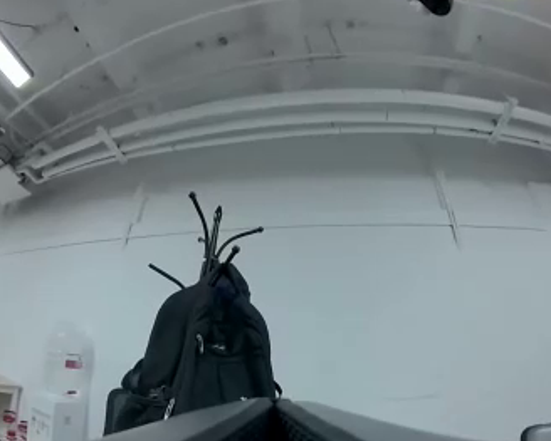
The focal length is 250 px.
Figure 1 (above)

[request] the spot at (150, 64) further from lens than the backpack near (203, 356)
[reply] yes
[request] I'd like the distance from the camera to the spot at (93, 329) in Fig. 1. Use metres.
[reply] around 1.47 m
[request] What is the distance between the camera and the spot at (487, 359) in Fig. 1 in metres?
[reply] around 1.05 m
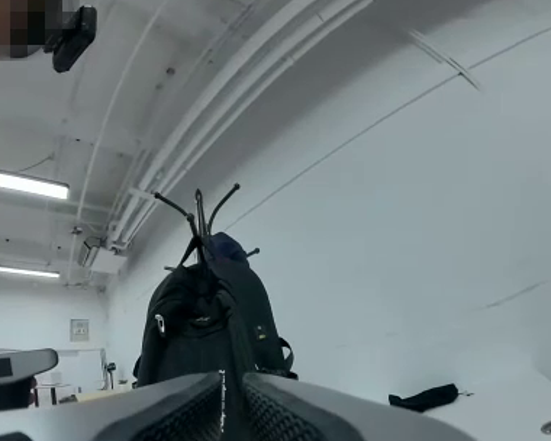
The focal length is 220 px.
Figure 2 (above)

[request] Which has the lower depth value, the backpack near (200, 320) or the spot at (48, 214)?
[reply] the backpack near (200, 320)
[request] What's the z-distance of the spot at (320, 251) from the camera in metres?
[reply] around 1.25 m
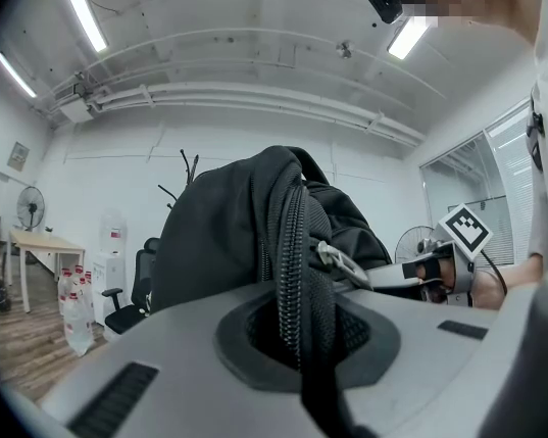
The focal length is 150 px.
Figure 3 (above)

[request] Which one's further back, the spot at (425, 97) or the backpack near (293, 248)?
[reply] the spot at (425, 97)
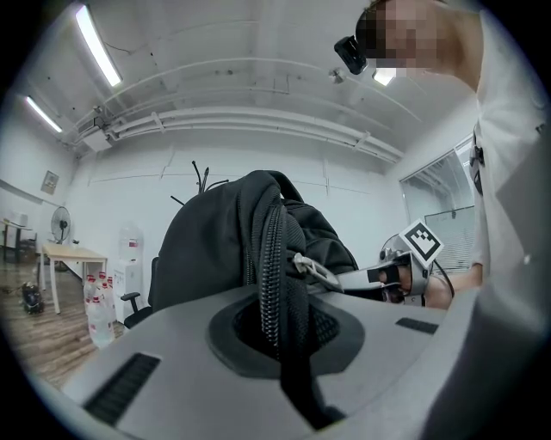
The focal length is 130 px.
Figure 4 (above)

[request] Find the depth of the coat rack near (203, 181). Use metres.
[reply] around 0.79 m
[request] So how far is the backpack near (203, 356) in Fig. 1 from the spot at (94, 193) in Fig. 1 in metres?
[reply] around 2.59 m
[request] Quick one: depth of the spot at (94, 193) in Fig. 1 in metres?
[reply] around 2.32 m
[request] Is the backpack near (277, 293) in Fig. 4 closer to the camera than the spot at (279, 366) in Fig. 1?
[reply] yes
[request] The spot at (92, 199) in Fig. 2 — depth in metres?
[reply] around 2.61 m
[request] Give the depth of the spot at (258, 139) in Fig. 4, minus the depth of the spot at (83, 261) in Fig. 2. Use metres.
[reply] -0.91 m
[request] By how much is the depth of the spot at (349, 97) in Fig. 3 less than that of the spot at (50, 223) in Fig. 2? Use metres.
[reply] 0.65 m
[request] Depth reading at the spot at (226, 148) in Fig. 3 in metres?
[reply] around 1.77 m
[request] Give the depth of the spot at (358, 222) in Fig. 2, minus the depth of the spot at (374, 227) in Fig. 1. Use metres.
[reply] -0.47 m
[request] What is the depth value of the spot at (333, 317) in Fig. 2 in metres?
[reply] around 1.08 m
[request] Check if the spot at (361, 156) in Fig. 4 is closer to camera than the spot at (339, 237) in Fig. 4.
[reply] no
